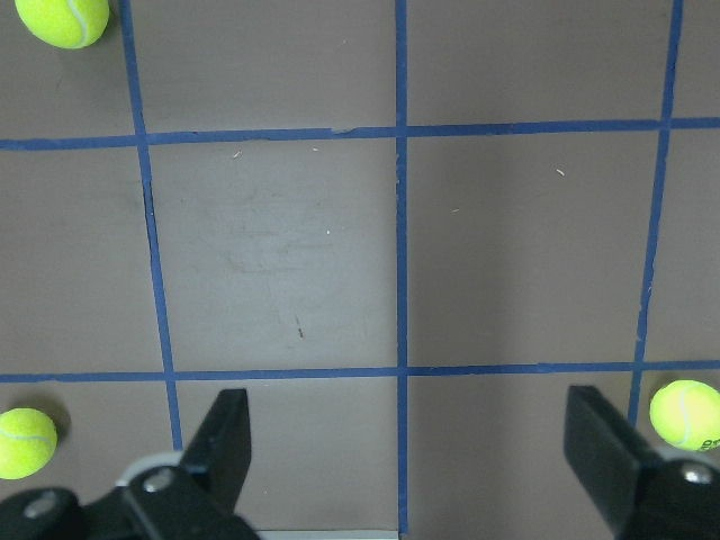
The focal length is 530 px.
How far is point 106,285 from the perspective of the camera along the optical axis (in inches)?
20.42

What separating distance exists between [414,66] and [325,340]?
10.73 inches

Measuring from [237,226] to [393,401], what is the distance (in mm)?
236

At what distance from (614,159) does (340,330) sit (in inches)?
12.04

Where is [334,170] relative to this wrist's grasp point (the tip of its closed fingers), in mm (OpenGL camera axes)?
(-43, 129, -331)

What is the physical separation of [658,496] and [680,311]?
0.50 metres

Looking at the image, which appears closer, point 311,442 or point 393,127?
point 393,127

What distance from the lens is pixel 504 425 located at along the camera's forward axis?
552 millimetres

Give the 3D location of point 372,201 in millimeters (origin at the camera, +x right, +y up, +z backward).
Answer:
(4, 62, -497)

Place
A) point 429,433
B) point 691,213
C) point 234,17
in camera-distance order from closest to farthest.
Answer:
1. point 234,17
2. point 691,213
3. point 429,433

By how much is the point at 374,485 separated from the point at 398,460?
4.0 cm

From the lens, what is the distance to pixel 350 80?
0.47 metres

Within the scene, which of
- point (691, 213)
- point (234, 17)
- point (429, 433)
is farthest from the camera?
point (429, 433)

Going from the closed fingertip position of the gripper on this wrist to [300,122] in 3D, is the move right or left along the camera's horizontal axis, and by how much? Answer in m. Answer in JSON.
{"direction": "left", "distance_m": 0.073}

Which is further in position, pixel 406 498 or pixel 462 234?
pixel 406 498

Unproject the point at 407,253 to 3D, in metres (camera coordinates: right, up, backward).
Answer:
(0.037, 0.014, -0.508)

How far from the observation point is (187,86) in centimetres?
47.3

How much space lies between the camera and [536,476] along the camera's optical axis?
56.6cm

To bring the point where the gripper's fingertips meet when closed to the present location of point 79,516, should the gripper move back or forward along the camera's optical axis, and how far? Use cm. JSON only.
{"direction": "back", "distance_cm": 6.4}

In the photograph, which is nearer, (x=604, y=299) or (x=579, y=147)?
(x=579, y=147)

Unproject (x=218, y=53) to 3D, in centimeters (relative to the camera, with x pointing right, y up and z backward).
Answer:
(-13.3, 19.0, -46.6)

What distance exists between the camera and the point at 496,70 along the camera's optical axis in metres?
0.47

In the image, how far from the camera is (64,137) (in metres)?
0.48

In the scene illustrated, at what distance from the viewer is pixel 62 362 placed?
0.54 meters

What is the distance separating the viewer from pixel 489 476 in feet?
1.86

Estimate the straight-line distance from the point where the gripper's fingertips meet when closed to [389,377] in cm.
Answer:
38.8

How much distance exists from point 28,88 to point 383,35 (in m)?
0.32
